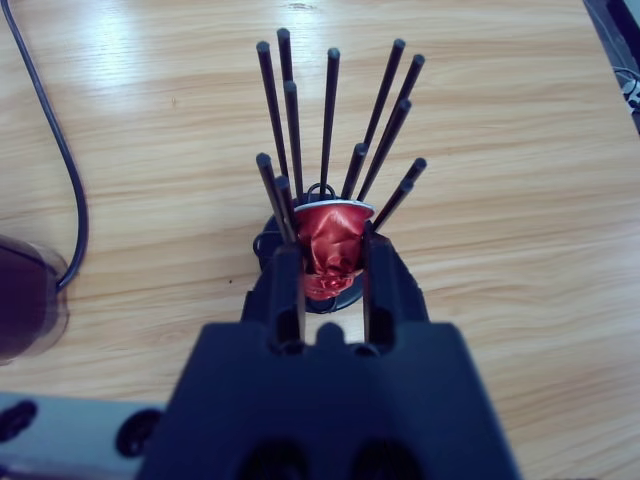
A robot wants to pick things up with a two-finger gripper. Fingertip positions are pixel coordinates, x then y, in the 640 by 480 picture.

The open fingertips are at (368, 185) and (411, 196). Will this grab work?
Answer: No

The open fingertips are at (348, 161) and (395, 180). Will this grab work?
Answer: No

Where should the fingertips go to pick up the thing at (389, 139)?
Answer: [[358, 124], [416, 141]]

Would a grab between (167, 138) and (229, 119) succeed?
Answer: No

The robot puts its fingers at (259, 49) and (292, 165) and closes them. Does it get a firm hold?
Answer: No

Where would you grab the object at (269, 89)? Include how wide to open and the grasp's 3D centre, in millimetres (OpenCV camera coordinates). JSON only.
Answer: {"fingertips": [[244, 111], [314, 97]], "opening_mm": 36, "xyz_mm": [-24, -74, 147]}

